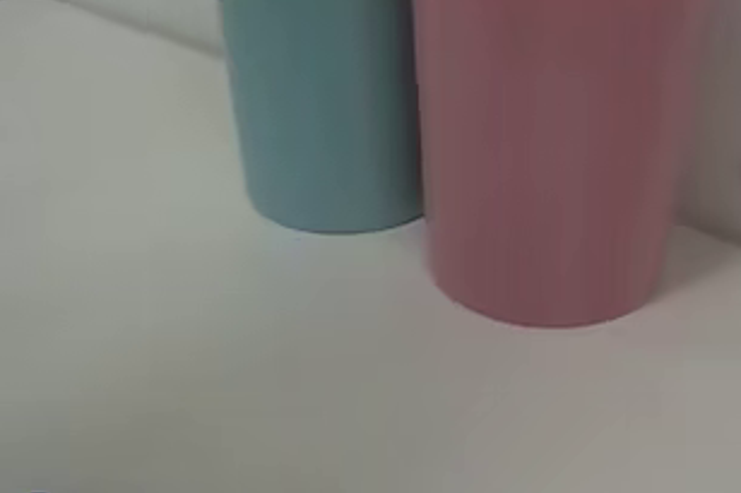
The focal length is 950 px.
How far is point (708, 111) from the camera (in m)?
0.59
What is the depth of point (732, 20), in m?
0.55
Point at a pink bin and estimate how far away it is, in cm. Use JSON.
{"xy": [554, 54], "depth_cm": 45.2}
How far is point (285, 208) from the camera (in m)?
0.64
